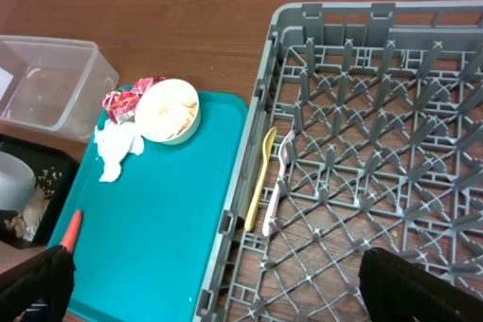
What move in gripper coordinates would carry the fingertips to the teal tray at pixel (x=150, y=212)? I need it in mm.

left: 114; down: 239; forward: 355

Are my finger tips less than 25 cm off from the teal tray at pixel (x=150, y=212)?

No.

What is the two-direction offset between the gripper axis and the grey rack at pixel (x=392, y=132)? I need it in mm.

right: 254; down: 89

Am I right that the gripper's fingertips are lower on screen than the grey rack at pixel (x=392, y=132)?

Yes.

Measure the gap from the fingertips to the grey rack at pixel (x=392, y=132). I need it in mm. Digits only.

438

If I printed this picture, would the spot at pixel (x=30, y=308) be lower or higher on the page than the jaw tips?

Lower.

